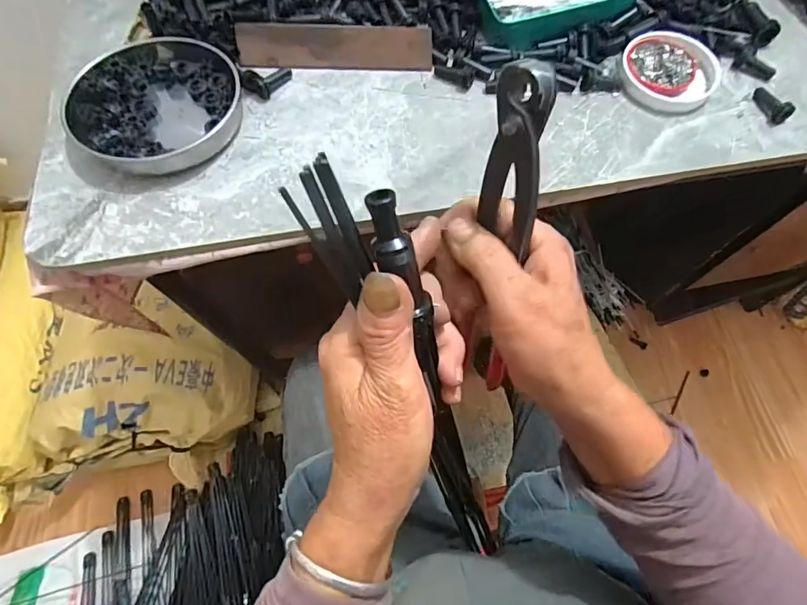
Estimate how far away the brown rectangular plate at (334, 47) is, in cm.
43.7
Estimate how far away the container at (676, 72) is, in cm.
44.1
